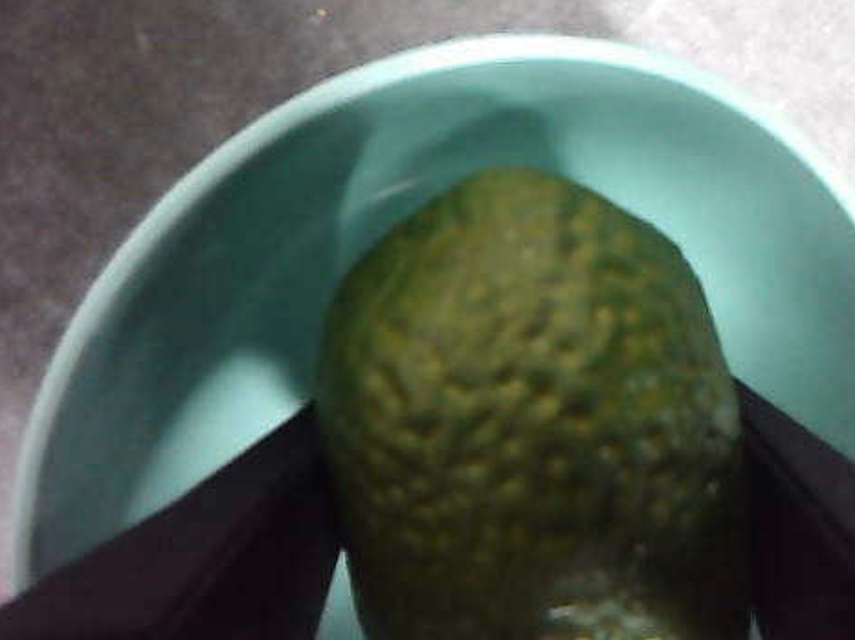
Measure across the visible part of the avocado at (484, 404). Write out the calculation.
True size: about 4.6 cm
Edge pixels: (318, 404), (736, 404)
Size in the image = 736 - 318 = 418 px
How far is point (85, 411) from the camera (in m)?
0.09
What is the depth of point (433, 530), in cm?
7.8
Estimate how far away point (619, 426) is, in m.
0.08
